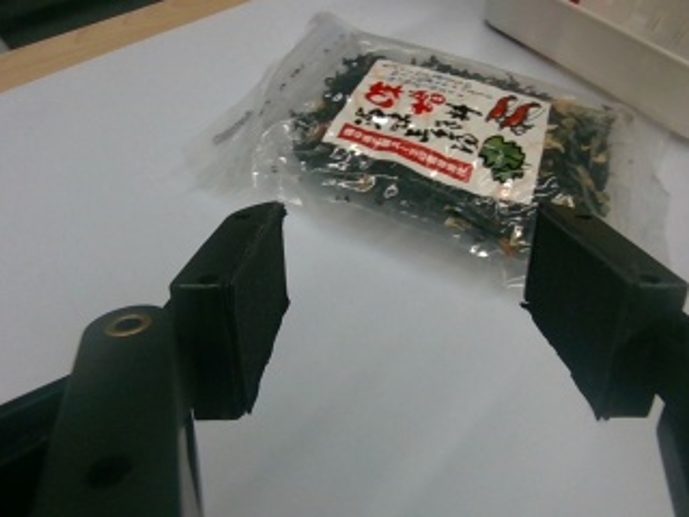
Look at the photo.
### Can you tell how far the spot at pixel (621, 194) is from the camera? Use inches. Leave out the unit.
10.4

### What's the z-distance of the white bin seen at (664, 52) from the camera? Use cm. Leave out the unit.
28.9

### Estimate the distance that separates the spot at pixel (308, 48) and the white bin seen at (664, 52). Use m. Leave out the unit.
0.240

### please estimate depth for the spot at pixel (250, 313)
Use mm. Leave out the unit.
86

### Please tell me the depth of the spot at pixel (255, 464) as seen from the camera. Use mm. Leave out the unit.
192

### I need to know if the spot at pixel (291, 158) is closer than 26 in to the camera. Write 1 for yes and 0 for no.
1

